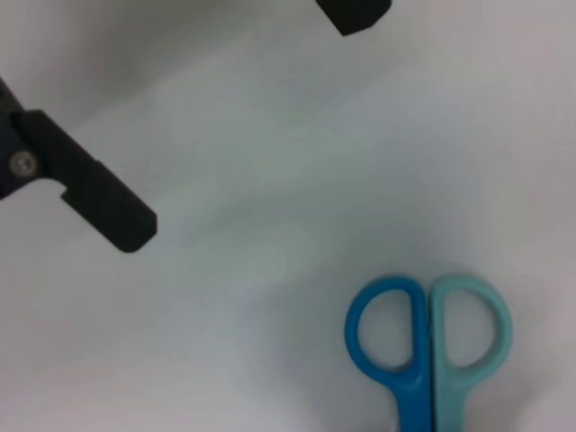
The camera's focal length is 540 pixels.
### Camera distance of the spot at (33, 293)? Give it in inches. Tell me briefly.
The spot at (33, 293) is at a depth of 8.2 in.

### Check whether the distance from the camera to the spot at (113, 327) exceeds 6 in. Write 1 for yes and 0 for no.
1

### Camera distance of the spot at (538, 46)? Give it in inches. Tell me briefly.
In camera coordinates, the spot at (538, 46) has a depth of 7.9 in.

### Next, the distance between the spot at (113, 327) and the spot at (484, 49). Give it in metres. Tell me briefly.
distance from the spot at (113, 327) to the spot at (484, 49) is roughly 0.172 m

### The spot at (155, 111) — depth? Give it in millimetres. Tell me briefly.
The spot at (155, 111) sits 207 mm from the camera.

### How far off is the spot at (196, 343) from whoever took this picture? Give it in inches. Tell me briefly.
The z-distance from the camera to the spot at (196, 343) is 8.1 in.

